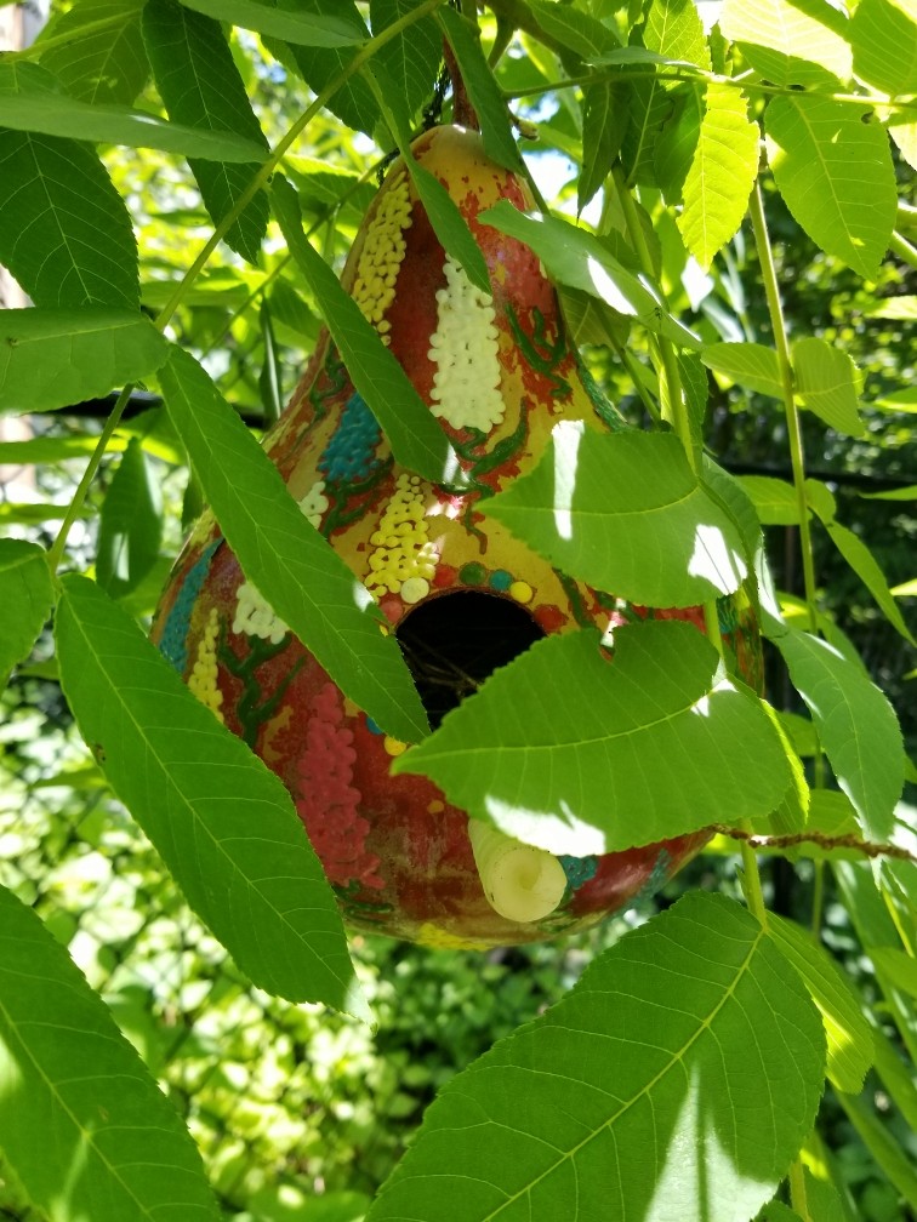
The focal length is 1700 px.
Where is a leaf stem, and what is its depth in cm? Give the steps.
Pixel: (789, 397)
Opposite edges: (759, 180), (814, 631)
Size in the image = √((814 - 759)² + (631 - 180)²) = 454 px
Actual size ≈ 14.0 cm
Distance = focal length × actual size / size in the image = 1700 × 14.0 / 454 = 52.4 cm
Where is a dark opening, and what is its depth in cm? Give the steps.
Pixel: (461, 644)
Opposite edges: (414, 677), (520, 606)
Size in the image = √((520 - 414)² + (677 - 606)²) = 128 px
Actual size ≈ 4.1 cm
Distance = focal length × actual size / size in the image = 1700 × 4.1 / 128 = 54.5 cm
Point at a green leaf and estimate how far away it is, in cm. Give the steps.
Pixel: (203, 805)
Opposite edges: (63, 578), (360, 1015)
Size in the image = √((360 - 63)² + (1015 - 578)²) = 528 px
Actual size ≈ 11.1 cm
Distance = focal length × actual size / size in the image = 1700 × 11.1 / 528 = 35.7 cm
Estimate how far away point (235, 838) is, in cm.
35.7
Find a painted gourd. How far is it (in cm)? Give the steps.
Pixel: (422, 580)
Opposite edges: (416, 940), (440, 127)
Size in the image = √((440 - 416)² + (940 - 127)²) = 813 px
Actual size ≈ 22.4 cm
Distance = focal length × actual size / size in the image = 1700 × 22.4 / 813 = 46.8 cm
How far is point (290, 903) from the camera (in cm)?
35.7
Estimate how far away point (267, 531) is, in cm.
38.1
